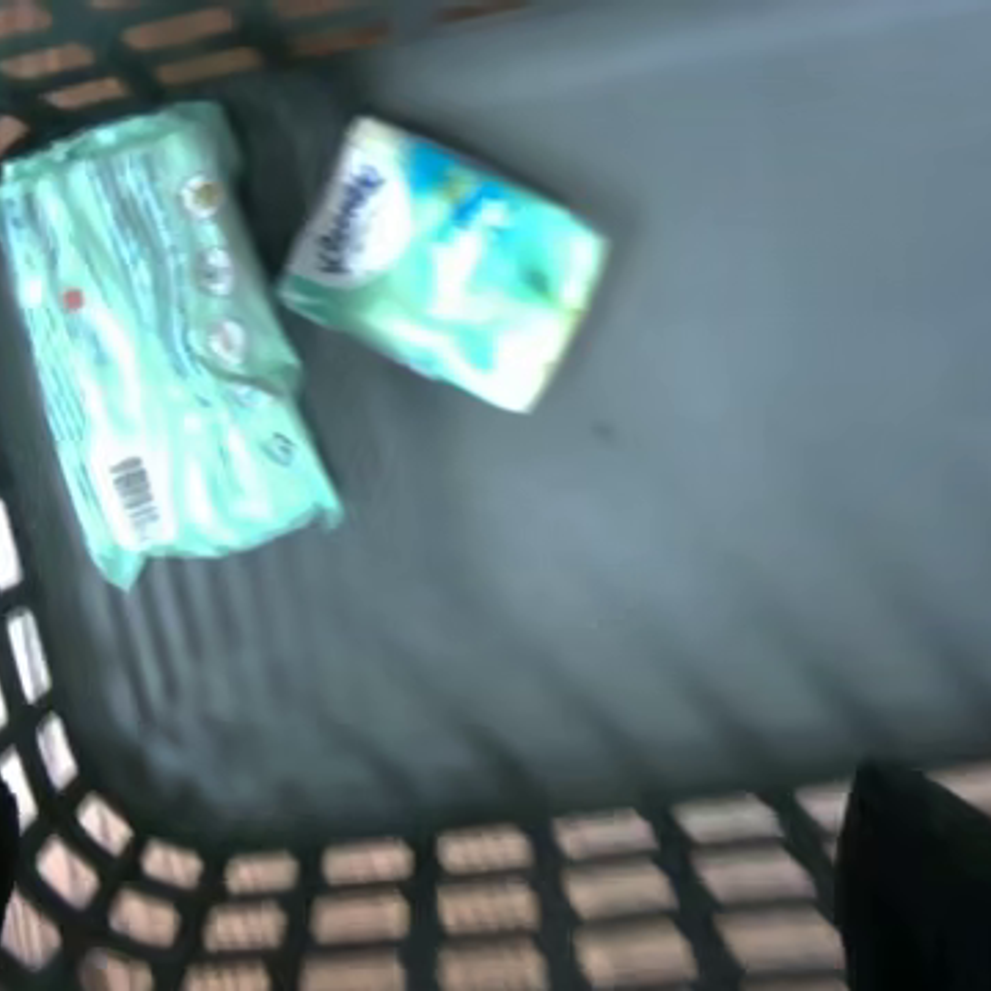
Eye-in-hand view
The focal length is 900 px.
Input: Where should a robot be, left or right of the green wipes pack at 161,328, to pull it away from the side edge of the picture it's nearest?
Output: right
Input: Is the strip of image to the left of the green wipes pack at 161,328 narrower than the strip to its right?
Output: yes
